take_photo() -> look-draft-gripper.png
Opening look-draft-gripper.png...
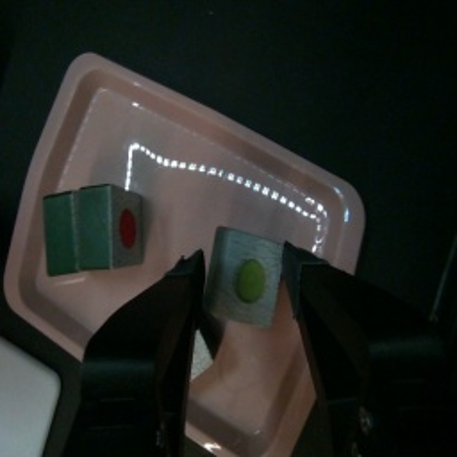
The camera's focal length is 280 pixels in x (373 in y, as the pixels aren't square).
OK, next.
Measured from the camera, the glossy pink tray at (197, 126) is 18.1 cm away.
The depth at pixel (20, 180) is 20.5 cm.
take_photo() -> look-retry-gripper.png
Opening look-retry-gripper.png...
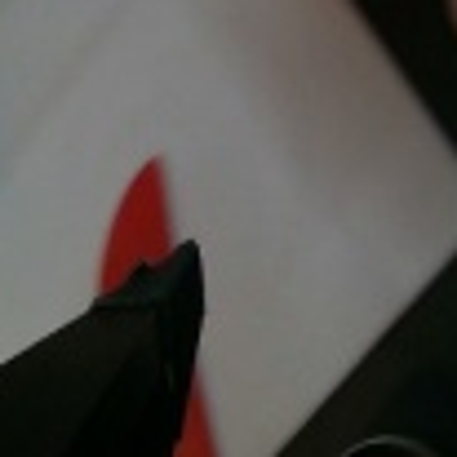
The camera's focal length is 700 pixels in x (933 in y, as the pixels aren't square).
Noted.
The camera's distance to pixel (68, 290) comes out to 29.2 cm.
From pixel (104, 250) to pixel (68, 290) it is 2.0 cm.
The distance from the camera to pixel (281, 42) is 26.3 cm.
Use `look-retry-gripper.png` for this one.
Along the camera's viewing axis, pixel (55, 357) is 10.0 cm out.
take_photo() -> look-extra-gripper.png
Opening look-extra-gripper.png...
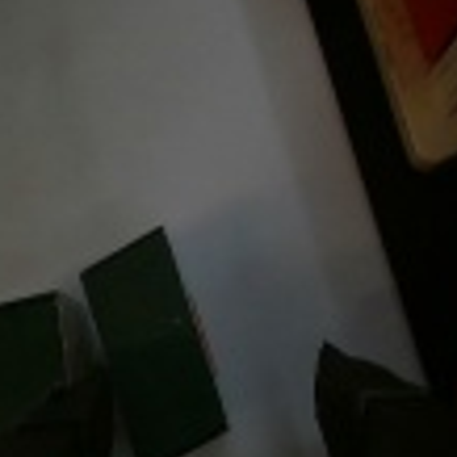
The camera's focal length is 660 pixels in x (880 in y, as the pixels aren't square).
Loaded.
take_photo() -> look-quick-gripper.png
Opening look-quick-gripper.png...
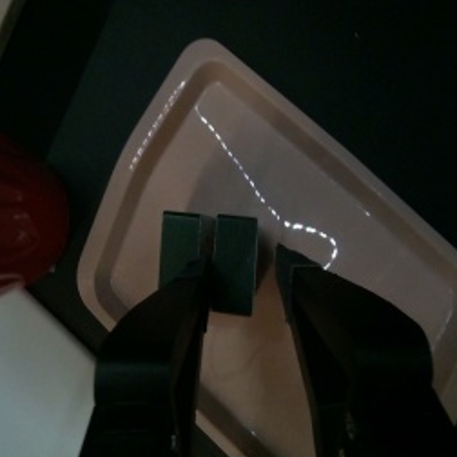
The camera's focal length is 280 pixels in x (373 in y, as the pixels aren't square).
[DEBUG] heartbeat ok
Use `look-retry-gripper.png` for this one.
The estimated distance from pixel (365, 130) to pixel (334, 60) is 2.4 cm.
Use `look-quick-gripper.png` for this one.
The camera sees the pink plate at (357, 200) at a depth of 16.2 cm.
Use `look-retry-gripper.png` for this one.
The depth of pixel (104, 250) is 28.7 cm.
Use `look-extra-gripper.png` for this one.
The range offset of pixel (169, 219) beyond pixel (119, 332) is 3.0 cm.
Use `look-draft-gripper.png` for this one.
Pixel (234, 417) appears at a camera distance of 17.5 cm.
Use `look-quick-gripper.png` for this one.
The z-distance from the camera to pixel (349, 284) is 9.8 cm.
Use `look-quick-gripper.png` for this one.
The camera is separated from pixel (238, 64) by 16.5 cm.
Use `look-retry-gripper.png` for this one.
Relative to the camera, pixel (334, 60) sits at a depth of 25.4 cm.
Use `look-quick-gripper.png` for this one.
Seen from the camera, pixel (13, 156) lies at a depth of 14.7 cm.
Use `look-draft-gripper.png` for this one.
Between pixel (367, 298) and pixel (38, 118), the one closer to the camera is pixel (367, 298).
